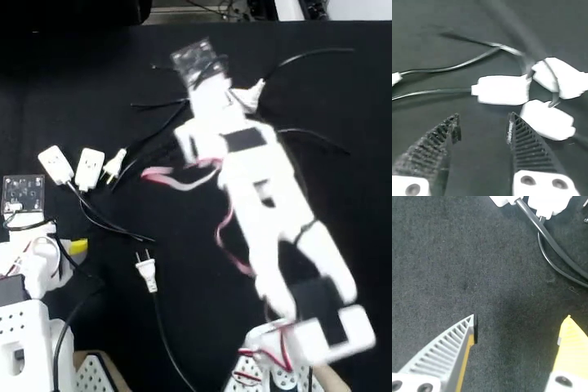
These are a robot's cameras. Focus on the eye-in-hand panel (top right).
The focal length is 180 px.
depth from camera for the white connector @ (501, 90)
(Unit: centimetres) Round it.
20
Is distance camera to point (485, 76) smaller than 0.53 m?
Yes
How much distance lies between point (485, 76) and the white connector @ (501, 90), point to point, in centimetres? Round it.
3
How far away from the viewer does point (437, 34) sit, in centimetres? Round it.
22
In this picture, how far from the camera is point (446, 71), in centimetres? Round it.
21
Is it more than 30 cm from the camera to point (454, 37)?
No
